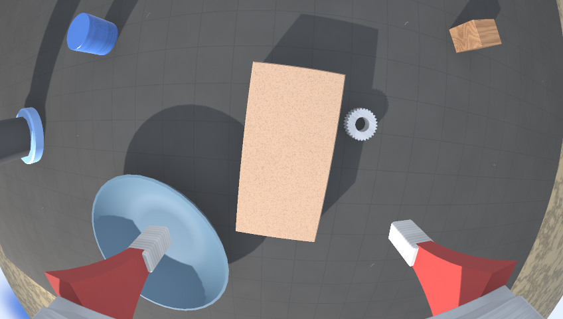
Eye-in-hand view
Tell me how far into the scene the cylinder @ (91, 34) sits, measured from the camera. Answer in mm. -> 155 mm
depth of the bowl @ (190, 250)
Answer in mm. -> 242 mm
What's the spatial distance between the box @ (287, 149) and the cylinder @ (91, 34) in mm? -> 226 mm
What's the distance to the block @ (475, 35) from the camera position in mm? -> 145 mm
